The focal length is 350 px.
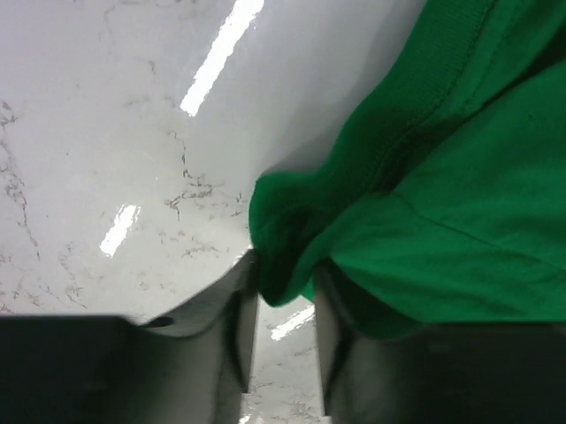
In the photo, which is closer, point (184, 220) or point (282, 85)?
point (282, 85)

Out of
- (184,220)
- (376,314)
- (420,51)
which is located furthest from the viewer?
(184,220)

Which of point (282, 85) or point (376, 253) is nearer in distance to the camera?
point (282, 85)

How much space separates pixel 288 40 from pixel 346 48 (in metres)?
0.018

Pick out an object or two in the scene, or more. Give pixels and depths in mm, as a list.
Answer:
- green cloth (461, 203): 123 mm

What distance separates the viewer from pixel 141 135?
133mm

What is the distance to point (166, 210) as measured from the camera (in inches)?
6.10

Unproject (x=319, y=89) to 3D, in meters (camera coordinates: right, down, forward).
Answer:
(0.011, -0.041, 0.115)

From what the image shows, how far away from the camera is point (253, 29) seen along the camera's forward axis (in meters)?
0.106

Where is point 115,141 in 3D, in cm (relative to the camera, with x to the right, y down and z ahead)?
(-6.8, -2.8, 13.6)

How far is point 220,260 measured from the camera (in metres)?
0.171

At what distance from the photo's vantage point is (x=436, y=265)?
0.475 ft

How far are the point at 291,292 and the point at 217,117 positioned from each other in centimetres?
7.7

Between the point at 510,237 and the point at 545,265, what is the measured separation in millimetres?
23

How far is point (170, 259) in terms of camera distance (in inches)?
6.87

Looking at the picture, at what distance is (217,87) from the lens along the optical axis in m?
0.118

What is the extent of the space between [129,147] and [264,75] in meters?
0.062

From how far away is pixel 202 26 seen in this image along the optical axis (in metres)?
0.107
